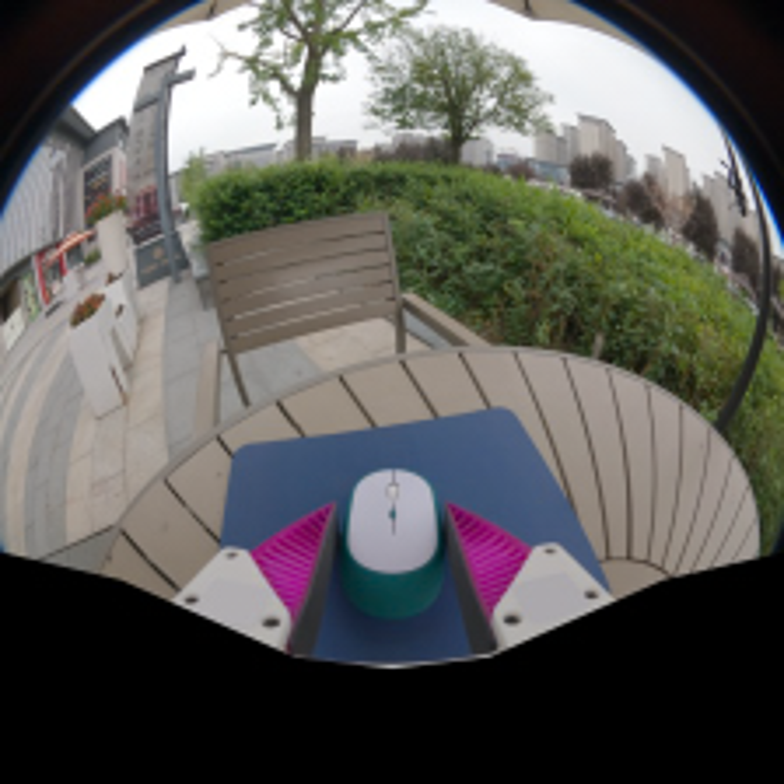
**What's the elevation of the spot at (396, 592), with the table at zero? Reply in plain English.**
Its height is 1.4 inches.

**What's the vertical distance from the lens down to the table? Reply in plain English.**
The camera is at 7.9 inches.

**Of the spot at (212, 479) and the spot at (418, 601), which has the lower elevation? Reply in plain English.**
It's the spot at (212, 479).

